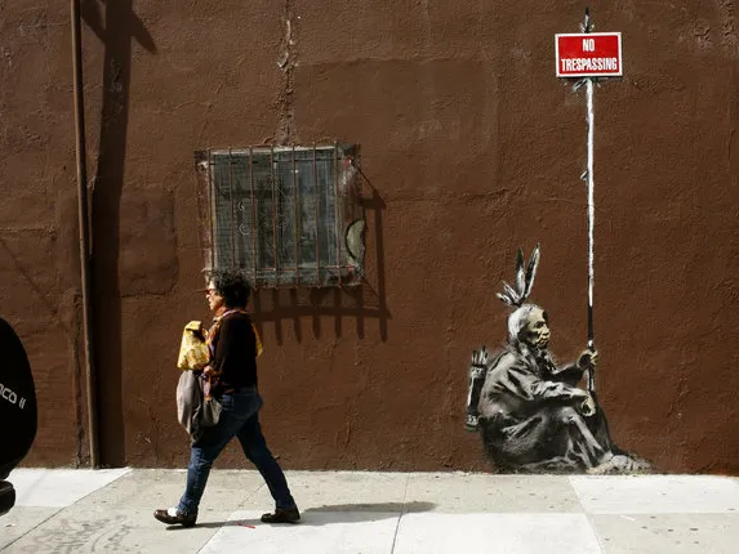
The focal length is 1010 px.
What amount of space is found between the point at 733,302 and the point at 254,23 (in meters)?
3.99

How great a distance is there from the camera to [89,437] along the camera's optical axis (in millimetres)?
7642

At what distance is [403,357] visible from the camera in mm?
7356

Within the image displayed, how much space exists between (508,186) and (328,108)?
144cm

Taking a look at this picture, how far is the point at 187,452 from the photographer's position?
24.8 feet

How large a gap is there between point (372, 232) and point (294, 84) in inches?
48.6

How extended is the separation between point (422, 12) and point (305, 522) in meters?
3.70

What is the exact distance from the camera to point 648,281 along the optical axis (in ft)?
23.5

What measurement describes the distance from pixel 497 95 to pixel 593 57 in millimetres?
728

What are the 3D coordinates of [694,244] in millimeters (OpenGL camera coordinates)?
(2295, 232, -7132)

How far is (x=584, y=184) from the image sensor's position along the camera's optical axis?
722 cm

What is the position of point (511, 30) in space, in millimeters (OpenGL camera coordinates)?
(1022, 1779, -7271)

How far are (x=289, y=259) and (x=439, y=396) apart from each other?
1484 mm

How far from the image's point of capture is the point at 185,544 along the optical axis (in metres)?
5.83

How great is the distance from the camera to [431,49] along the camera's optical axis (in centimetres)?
733

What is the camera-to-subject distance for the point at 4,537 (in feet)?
19.7

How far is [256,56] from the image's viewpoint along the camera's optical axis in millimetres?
7452

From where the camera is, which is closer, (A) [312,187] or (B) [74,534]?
(B) [74,534]

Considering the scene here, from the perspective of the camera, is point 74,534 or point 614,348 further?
point 614,348

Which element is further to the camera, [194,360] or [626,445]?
[626,445]

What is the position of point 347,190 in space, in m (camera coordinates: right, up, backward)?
(-0.16, 0.64, -7.38)
